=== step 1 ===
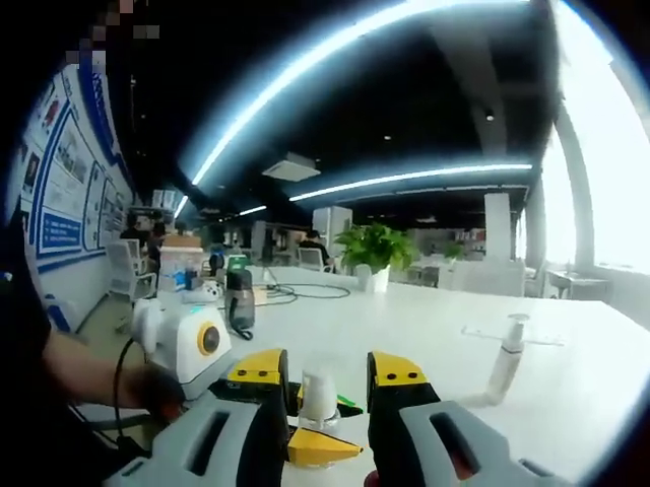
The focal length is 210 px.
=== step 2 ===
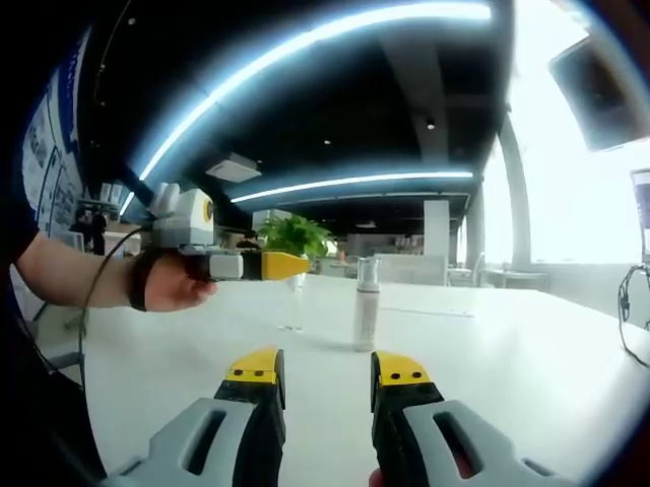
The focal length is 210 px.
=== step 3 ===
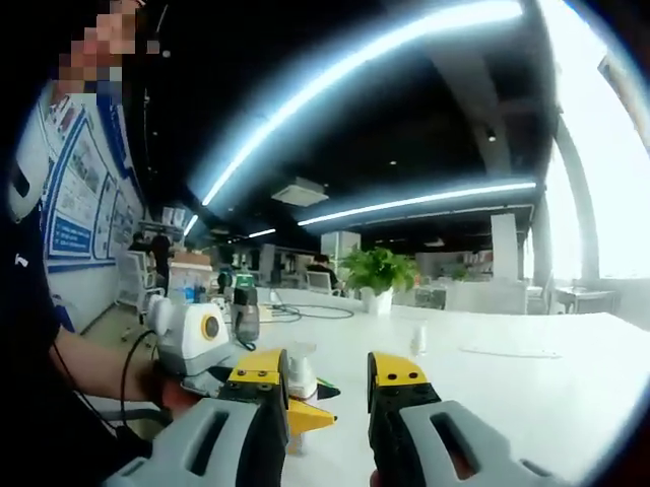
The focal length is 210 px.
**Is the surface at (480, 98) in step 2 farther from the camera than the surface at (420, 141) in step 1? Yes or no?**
No

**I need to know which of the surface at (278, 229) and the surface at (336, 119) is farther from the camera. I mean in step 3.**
The surface at (278, 229)

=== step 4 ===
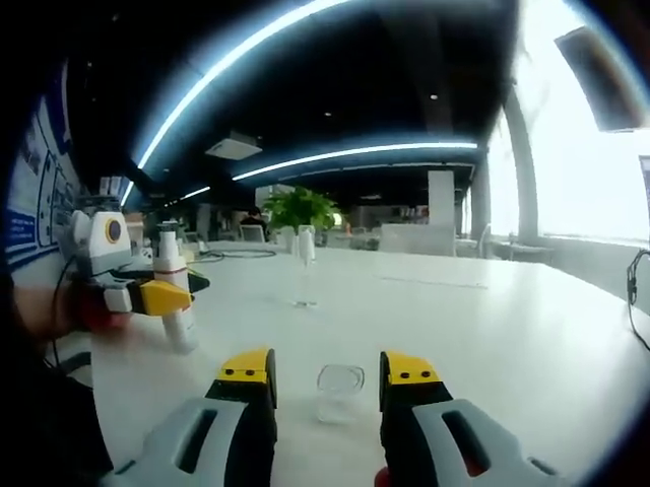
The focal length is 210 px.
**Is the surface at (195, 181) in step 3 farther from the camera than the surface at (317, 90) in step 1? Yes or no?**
Yes

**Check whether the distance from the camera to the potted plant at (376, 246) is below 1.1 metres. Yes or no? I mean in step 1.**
Yes

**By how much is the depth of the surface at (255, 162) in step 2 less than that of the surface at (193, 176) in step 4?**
0.75 metres

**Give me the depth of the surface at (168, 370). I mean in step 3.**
0.13 metres

